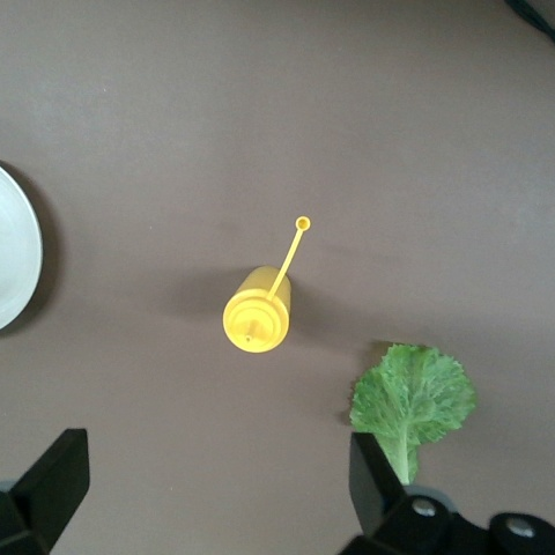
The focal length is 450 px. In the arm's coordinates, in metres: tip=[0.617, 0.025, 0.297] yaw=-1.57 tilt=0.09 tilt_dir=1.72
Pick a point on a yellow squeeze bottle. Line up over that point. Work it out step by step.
Yellow squeeze bottle: at (258, 311)
Going straight down, the gripper lands at: (253, 339)
Offset right in the picture: about 0.004 m
Offset up in the picture: about 0.018 m
Picture right, in the arm's axes = (cos(yaw), sin(yaw)) = (cos(-1.57), sin(-1.57)) = (0.001, -1.000)
Picture up, in the arm's axes = (-sin(yaw), cos(yaw)) = (1.000, 0.001)
Move = offset right * picture right + offset up * picture up = 0.004 * (0.001, -1.000) + 0.018 * (1.000, 0.001) = (0.018, -0.004) m
New position = tip + move = (0.617, 0.025) + (0.018, -0.004) = (0.635, 0.021) m
Length of the move = sqrt(0.018^2 + (-0.004)^2) = 0.018 m
Lined up before moving (within 0.02 m)? 0.018 < 0.02, so yes
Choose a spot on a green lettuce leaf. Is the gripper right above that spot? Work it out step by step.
Green lettuce leaf: at (415, 398)
Going straight down, the gripper lands at: (253, 339)
Offset right in the picture: about 0.151 m
Offset up in the picture: about -0.096 m
Picture right, in the arm's axes = (cos(yaw), sin(yaw)) = (cos(-1.57), sin(-1.57)) = (0.001, -1.000)
Picture up, in the arm's axes = (-sin(yaw), cos(yaw)) = (1.000, 0.001)
Move = offset right * picture right + offset up * picture up = 0.151 * (0.001, -1.000) + (-0.096) * (1.000, 0.001) = (-0.096, -0.151) m
New position = tip + move = (0.617, 0.025) + (-0.096, -0.151) = (0.521, -0.126) m
Length of the move = sqrt((-0.096)^2 + (-0.151)^2) = 0.179 m
Lined up (within 0.02 m)? 0.179 >= 0.02, so no
